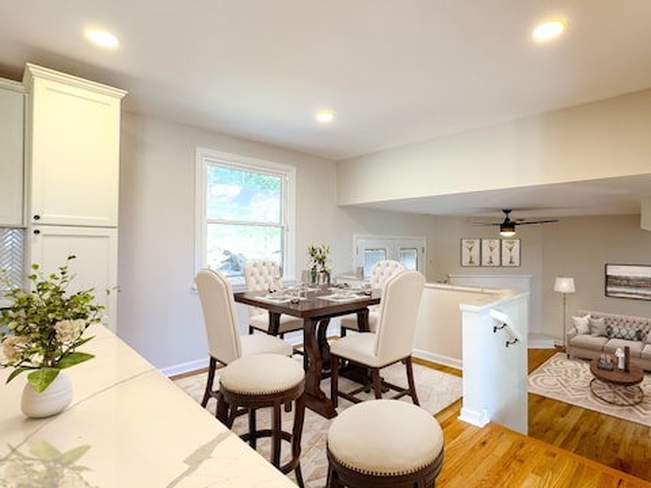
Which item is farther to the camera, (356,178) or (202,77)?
(356,178)

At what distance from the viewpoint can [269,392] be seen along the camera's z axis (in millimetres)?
1661

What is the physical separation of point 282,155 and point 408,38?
264 cm

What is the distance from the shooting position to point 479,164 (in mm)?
3449

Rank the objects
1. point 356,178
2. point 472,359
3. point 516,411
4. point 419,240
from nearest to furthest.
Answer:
point 472,359
point 516,411
point 356,178
point 419,240

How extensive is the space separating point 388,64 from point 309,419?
2616mm

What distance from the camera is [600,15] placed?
1742mm

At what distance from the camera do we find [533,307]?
7.53 meters

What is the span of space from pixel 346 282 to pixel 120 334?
2382 millimetres

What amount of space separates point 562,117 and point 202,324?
13.3 feet

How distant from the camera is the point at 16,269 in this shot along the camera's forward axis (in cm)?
282

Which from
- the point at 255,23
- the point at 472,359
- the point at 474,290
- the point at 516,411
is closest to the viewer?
the point at 255,23

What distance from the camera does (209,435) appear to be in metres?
0.78

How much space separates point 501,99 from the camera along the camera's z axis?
2776mm

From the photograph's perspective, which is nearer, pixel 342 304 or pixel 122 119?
pixel 342 304

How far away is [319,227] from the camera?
16.0 ft

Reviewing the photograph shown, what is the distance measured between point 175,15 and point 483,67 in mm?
1935

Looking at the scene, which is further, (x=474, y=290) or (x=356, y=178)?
(x=356, y=178)

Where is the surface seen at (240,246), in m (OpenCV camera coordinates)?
(-0.99, 0.03, 4.18)

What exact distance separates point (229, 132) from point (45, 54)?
1666mm

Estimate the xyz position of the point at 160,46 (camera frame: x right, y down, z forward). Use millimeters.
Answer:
(-1025, -1241, 2249)

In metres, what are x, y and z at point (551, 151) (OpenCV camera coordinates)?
(2.05, -0.84, 2.98)

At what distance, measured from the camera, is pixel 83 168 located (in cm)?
263
